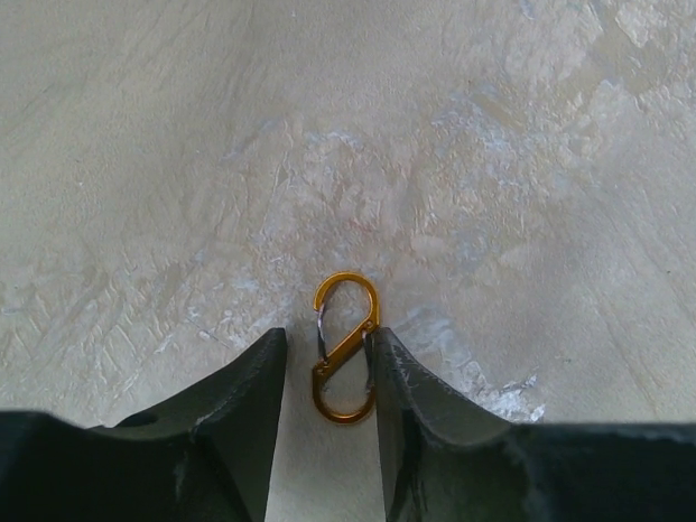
Q1. Give me the depth of pixel (613,240).
[a] 22.5 centimetres
[b] 15.6 centimetres
A1. b

Q2. Straight-line distance, pixel (131,29) to pixel (671,14)?
[a] 12.7 centimetres
[b] 20.7 centimetres
[c] 55.3 centimetres
[d] 33.8 centimetres
A2. b

Q3. distance from camera to pixel (131,29)?
[a] 16.7 centimetres
[b] 73.7 centimetres
[c] 27.4 centimetres
[d] 44.9 centimetres
A3. a

Q4. From where this photo was taken, how far away is pixel (86,55)?
[a] 16.6 centimetres
[b] 3.6 centimetres
[c] 35.9 centimetres
[d] 7.7 centimetres
A4. a

Q5. what is distance of pixel (163,342) to the camera
[a] 90.9 centimetres
[b] 15.4 centimetres
[c] 27.8 centimetres
[d] 50.3 centimetres
A5. b

Q6. Camera-to-pixel (44,141) range?
[a] 16.3 centimetres
[b] 34.6 centimetres
A6. a

